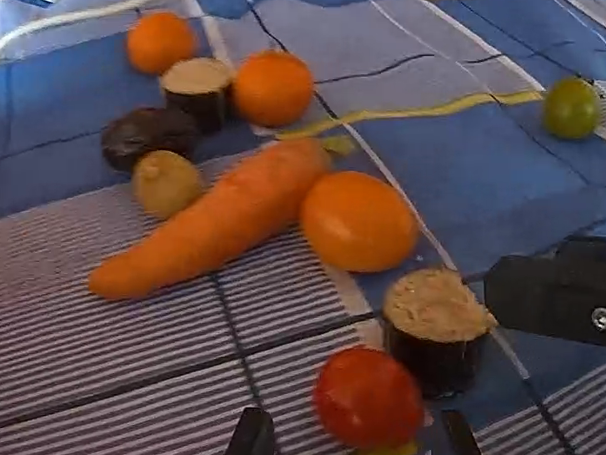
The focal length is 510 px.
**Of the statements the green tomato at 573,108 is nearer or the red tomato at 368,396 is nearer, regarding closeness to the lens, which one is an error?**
the green tomato is nearer

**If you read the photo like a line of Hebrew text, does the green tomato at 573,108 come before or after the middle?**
before

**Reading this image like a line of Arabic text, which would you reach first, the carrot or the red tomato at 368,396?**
the red tomato

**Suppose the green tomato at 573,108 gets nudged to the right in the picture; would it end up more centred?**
no

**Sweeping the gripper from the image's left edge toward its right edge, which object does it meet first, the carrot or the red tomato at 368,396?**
the carrot

